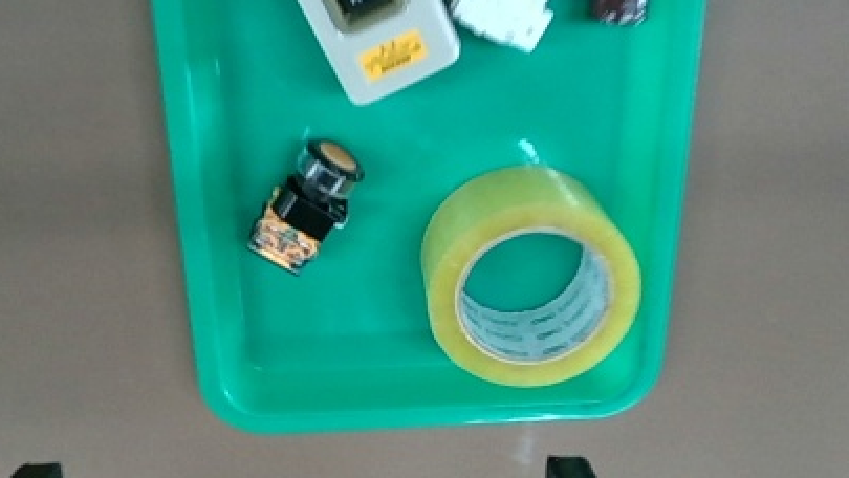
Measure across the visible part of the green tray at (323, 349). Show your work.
Physical size ≈ 27.1 cm
Edges: (168, 124), (690, 109)
Size in the image = √((690 − 168)² + (124 − 109)²) = 522 px
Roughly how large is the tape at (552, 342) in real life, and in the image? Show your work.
Physical size ≈ 11.9 cm
Edges: (516, 169), (547, 385)
Size in the image = √((547 − 516)² + (385 − 169)²) = 218 px
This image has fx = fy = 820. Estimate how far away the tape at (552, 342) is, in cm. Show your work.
Depth = focal length × physical size / size in the image = 820 × 11.9 / 218 = 44.8 cm
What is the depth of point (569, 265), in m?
0.469
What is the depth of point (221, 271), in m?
0.448
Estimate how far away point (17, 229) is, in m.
0.452
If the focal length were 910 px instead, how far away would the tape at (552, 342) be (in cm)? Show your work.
Depth = focal length × physical size / size in the image = 910 × 11.9 / 218 = 49.7 cm
